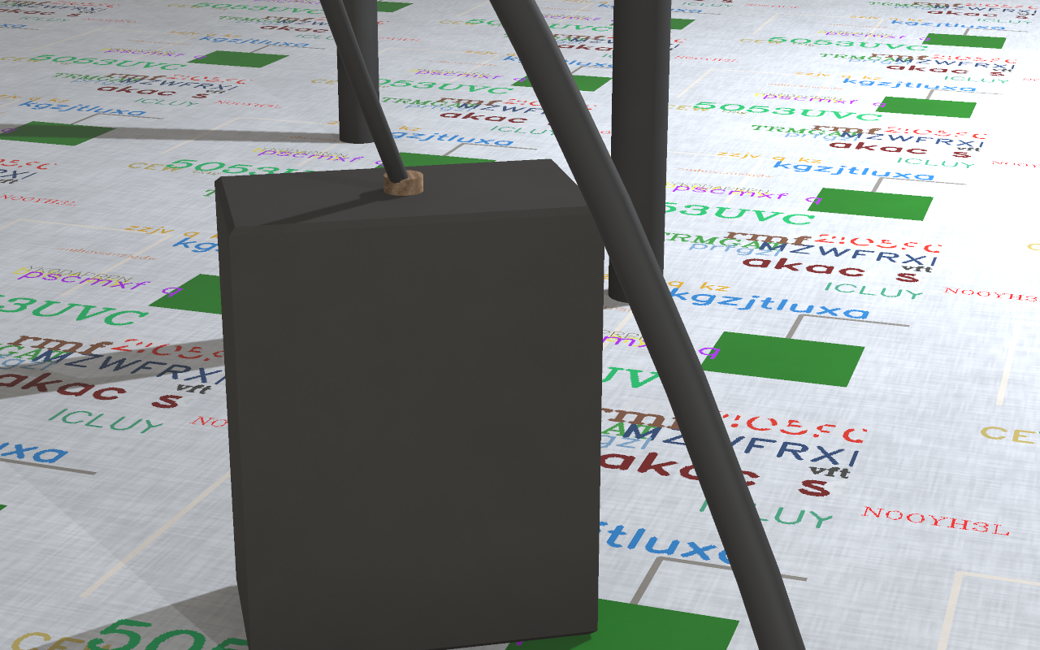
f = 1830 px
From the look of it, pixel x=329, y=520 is 567 mm from the camera.
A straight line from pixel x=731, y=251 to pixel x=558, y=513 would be 451 mm long.
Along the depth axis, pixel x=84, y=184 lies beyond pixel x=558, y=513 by 559 mm.
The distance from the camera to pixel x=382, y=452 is 563 mm.
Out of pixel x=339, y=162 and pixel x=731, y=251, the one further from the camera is pixel x=339, y=162.
